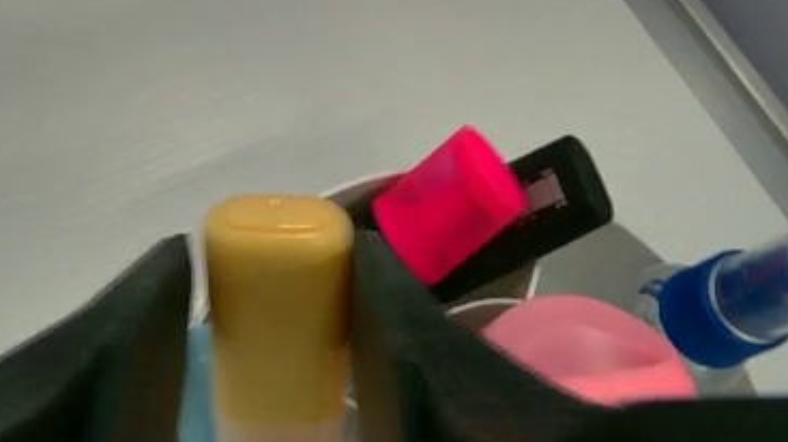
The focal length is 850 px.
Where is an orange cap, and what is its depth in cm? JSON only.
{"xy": [278, 252], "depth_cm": 13.0}
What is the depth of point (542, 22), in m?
0.374
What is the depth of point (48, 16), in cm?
34.0
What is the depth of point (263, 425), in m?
0.146
